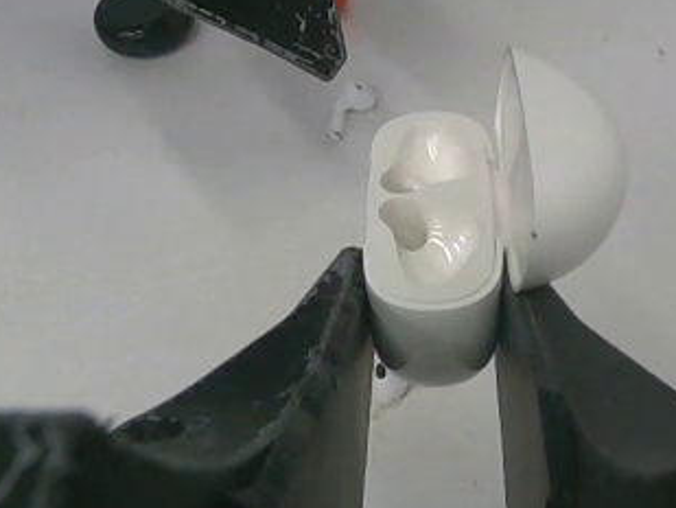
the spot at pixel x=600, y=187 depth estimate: 11.6 cm
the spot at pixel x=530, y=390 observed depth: 9.4 cm
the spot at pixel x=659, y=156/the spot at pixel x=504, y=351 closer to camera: the spot at pixel x=504, y=351
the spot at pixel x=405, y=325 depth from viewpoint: 12.1 cm
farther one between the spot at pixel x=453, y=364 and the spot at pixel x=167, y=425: the spot at pixel x=453, y=364
